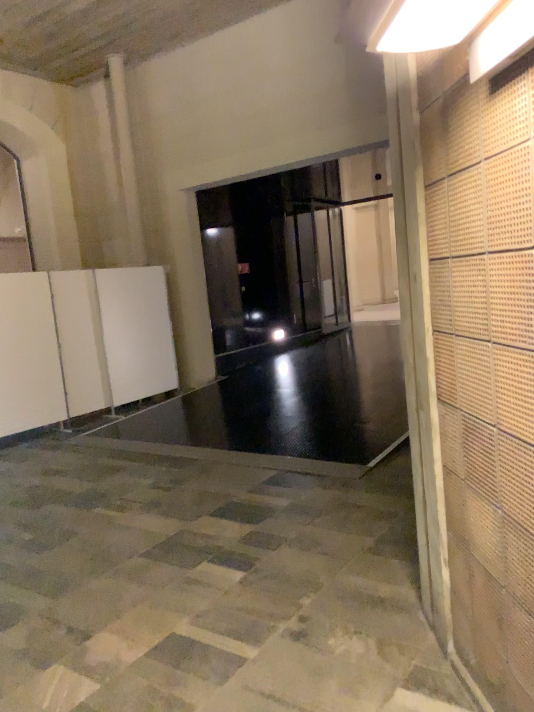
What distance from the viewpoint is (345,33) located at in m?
1.47

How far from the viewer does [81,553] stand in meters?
3.63

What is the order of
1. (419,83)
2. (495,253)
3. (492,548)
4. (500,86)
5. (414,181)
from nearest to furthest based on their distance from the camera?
(500,86)
(495,253)
(492,548)
(419,83)
(414,181)

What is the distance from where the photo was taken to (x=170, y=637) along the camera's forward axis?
8.72ft

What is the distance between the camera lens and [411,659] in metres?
2.34

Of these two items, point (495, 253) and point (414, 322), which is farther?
point (414, 322)

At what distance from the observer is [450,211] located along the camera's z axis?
1852 mm

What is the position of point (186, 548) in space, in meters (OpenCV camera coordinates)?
(-0.49, 1.17, 3.57)

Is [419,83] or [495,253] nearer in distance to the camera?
[495,253]

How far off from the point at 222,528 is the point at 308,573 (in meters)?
0.85

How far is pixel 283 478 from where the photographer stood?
4668mm

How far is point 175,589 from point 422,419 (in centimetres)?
166

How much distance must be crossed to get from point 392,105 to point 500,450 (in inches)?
51.8

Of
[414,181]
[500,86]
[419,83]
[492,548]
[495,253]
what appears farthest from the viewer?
[414,181]

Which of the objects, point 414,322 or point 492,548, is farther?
point 414,322

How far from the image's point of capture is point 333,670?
2330mm

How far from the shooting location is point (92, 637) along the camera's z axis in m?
2.72

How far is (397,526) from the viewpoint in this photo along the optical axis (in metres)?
3.60

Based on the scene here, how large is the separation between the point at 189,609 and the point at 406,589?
106 cm

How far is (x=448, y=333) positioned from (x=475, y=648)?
43.1 inches

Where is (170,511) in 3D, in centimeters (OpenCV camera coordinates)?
(-70, 112, 420)

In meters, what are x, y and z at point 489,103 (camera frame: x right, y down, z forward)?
(0.57, -0.65, 1.53)

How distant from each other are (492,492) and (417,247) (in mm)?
913
